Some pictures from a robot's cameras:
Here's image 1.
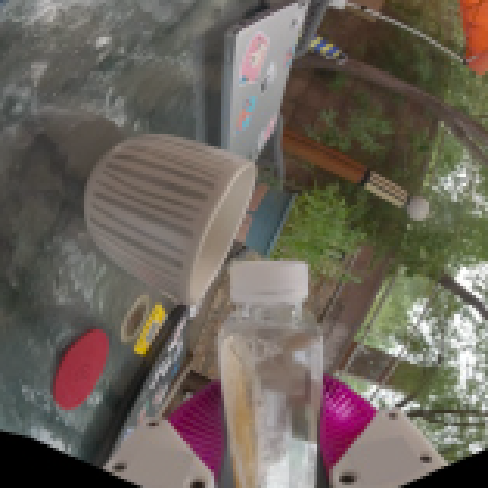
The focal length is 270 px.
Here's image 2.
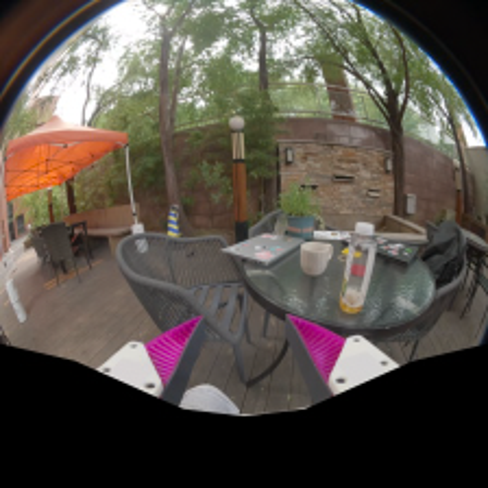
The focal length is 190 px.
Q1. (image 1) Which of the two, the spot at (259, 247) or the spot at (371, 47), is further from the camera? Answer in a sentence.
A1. Comparing the spot at (371, 47) and the spot at (259, 247), the more distant object is the spot at (371, 47).

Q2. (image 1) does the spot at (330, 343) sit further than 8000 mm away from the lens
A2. nope

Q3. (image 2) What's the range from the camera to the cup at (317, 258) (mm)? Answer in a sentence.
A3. The z-distance from the camera to the cup at (317, 258) is 518 mm.

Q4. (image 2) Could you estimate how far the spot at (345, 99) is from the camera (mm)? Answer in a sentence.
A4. The camera is separated from the spot at (345, 99) by 2496 mm.

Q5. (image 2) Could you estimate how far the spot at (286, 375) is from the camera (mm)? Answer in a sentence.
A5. The camera depth at the spot at (286, 375) is 1010 mm.

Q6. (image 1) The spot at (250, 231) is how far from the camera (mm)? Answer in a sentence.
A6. The camera is separated from the spot at (250, 231) by 527 mm.

